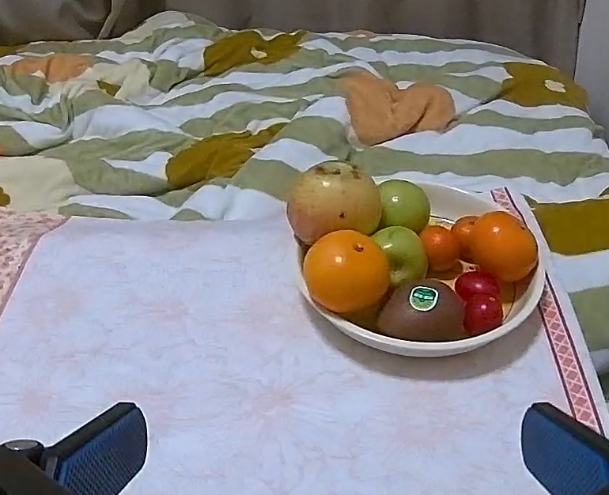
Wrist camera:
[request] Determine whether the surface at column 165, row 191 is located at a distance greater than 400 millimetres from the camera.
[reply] Yes.
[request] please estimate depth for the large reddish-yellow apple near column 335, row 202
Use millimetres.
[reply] Roughly 439 millimetres.
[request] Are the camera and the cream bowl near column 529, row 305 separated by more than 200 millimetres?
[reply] Yes.
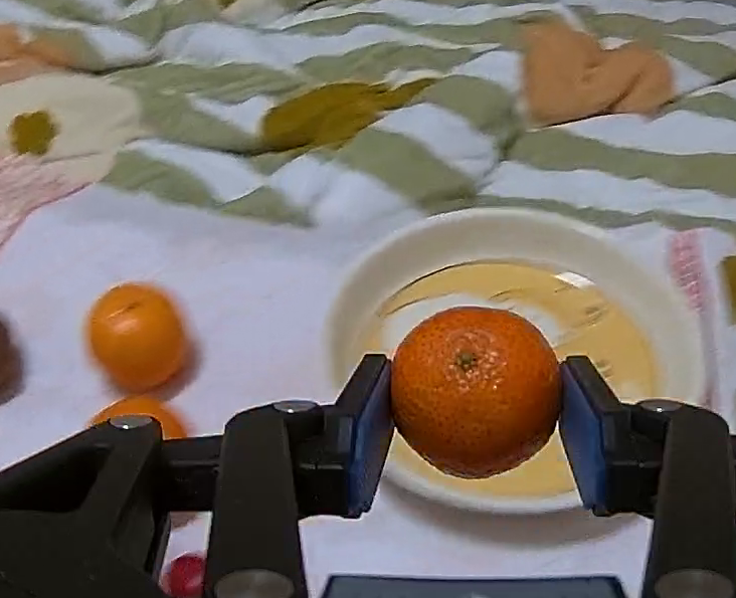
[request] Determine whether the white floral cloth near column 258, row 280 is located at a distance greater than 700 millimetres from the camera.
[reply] No.
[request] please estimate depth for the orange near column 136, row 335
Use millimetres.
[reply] Roughly 389 millimetres.
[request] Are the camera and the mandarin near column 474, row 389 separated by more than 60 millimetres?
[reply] Yes.
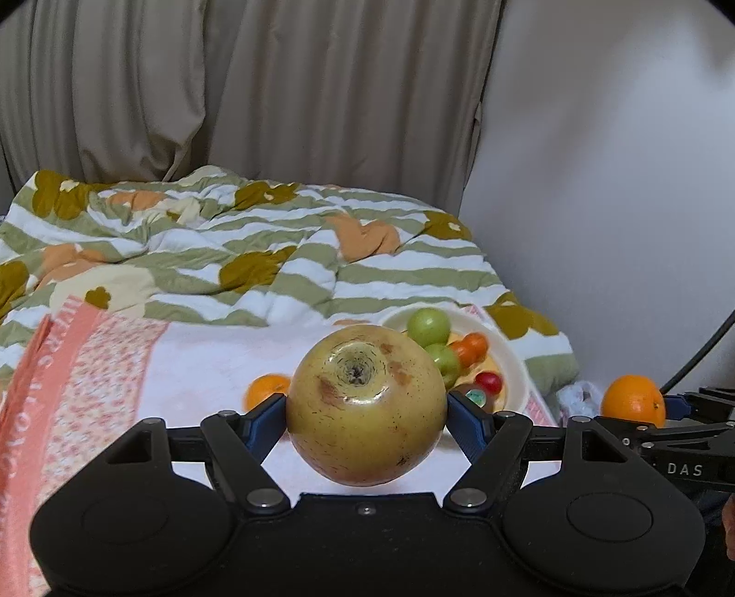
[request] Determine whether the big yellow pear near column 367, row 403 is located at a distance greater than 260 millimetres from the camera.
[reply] No.
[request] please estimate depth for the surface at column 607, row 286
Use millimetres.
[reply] Roughly 755 millimetres.
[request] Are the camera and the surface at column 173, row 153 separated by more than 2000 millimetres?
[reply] No.
